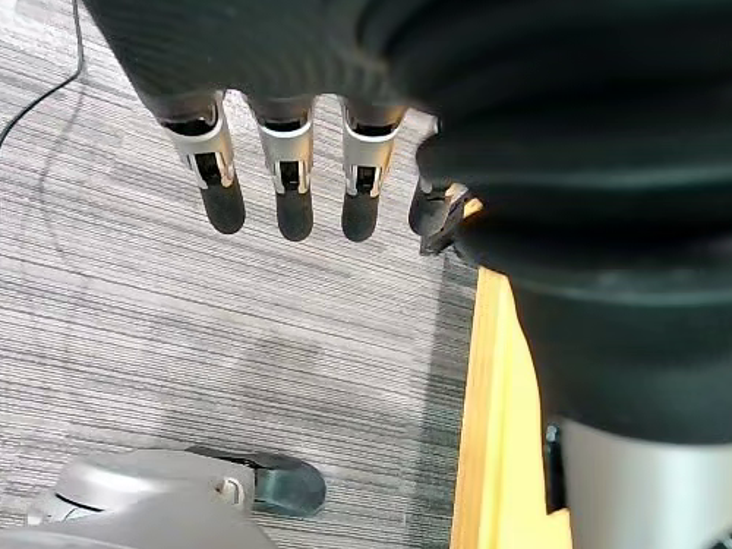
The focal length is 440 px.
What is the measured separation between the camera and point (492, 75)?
0.173ft

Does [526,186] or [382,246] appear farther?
[382,246]

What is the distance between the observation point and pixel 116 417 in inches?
19.36

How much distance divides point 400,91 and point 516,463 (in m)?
0.433

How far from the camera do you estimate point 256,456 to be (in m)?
0.519

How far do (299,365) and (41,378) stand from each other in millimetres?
302

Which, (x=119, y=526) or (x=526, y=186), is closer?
(x=526, y=186)

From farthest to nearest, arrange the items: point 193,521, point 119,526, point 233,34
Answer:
point 193,521
point 119,526
point 233,34

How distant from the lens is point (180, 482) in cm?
21.6

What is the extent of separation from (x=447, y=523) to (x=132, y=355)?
1.550 ft

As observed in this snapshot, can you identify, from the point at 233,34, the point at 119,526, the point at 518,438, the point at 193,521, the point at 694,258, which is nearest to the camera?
the point at 694,258

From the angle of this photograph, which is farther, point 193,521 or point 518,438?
point 518,438

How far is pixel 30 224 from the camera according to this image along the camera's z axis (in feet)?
1.715

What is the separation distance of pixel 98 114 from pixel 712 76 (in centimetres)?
70.5

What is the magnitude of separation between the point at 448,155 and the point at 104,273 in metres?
0.583

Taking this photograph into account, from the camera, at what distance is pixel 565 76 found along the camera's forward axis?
4.8cm

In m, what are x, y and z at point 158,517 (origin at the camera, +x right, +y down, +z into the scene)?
(-0.071, 0.083, 0.142)

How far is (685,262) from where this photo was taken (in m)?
0.046

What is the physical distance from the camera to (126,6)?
2.88 inches

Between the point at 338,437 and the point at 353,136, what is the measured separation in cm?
49.5

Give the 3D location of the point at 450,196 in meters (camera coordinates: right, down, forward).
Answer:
(0.028, -0.026, 0.153)

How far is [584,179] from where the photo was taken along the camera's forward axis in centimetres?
4.7

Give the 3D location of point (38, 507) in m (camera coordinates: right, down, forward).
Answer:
(-0.151, 0.107, 0.188)
